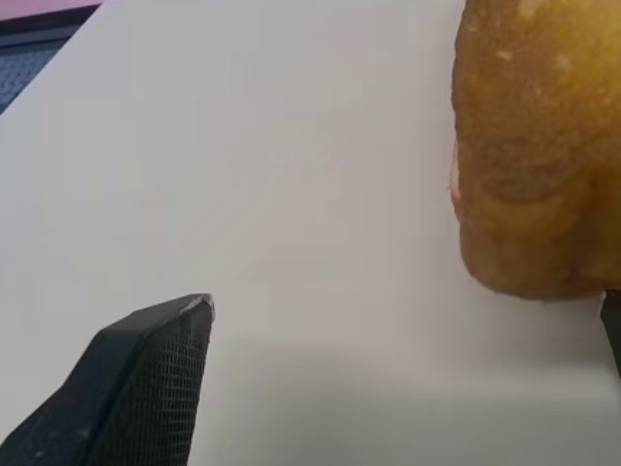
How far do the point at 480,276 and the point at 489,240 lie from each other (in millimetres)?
13

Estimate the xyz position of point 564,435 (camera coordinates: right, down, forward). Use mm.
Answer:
(42, 34, 90)

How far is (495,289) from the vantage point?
9.5cm

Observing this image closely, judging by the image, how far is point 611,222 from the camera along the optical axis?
0.244 feet

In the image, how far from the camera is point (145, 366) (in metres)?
0.07

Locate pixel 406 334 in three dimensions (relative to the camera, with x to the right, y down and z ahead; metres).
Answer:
(0.019, 0.021, 0.113)

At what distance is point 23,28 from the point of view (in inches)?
31.77

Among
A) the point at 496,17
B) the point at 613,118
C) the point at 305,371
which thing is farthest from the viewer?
the point at 305,371

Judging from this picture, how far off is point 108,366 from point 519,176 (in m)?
0.06

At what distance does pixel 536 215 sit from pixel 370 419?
0.05 meters

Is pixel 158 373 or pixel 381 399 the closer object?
pixel 158 373

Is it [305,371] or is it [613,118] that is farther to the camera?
[305,371]

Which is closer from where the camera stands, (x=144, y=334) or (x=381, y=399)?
(x=144, y=334)

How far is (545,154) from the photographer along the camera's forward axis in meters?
0.07

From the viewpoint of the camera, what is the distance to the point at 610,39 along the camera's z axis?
7.9 centimetres

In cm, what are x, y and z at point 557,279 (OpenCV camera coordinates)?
(3.9, 0.7, 8.6)

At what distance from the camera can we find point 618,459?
0.275 ft

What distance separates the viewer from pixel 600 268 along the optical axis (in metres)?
0.08

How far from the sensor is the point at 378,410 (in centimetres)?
10.5

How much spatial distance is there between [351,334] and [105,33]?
24.7 cm

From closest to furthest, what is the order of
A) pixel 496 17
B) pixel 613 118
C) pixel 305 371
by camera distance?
pixel 613 118, pixel 496 17, pixel 305 371
